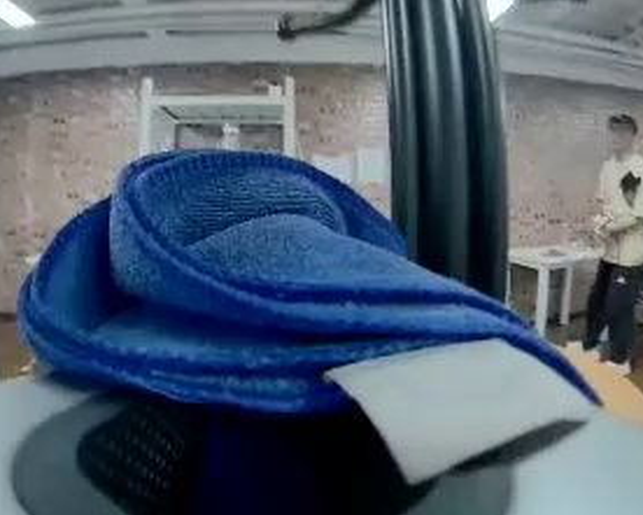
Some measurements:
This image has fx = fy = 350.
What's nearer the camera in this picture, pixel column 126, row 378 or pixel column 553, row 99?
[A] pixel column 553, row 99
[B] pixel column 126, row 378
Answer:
[B]
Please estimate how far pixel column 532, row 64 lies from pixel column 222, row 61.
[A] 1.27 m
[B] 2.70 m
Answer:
[B]
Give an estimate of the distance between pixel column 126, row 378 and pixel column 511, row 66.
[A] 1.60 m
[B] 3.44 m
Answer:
[B]
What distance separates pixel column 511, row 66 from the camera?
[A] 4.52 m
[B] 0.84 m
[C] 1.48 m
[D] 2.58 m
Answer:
[D]
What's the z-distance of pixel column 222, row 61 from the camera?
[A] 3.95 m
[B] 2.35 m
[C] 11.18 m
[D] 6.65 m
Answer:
[B]
